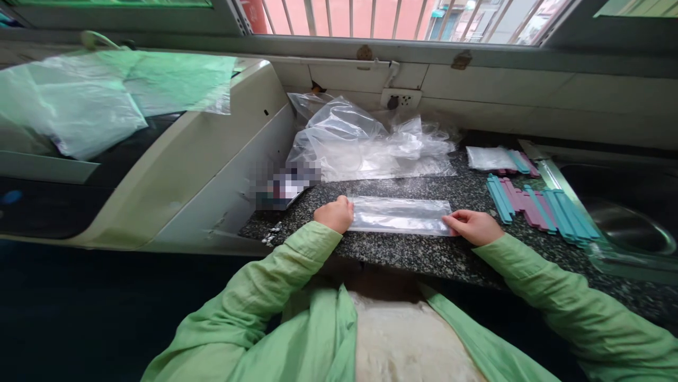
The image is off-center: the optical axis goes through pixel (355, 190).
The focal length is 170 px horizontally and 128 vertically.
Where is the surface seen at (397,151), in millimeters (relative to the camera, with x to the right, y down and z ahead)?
(108, -133, 426)

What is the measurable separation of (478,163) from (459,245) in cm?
28.3

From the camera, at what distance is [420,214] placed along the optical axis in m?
0.356

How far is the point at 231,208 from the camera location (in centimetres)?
38.3

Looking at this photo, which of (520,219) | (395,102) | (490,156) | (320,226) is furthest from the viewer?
(395,102)

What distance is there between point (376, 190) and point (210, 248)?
39.7 centimetres

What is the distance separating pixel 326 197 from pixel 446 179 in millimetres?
311

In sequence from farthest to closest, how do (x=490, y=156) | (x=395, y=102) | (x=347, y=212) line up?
(x=395, y=102)
(x=490, y=156)
(x=347, y=212)

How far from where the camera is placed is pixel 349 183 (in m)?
0.420

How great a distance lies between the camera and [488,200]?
15.27 inches

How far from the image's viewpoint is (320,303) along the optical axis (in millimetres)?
260

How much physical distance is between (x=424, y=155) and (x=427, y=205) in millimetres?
221

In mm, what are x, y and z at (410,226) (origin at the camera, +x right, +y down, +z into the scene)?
(112, 94, 336)

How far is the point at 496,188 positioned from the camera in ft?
1.311

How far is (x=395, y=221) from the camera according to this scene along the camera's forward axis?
0.336m

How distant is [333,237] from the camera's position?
0.275 meters

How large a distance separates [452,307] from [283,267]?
0.273 meters

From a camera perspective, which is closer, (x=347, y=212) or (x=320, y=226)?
(x=320, y=226)

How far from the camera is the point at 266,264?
0.247 m

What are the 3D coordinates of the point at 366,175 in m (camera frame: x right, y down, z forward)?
(0.030, -0.054, 0.435)

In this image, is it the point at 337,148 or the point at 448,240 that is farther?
the point at 337,148

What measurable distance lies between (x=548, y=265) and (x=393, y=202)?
0.832 feet
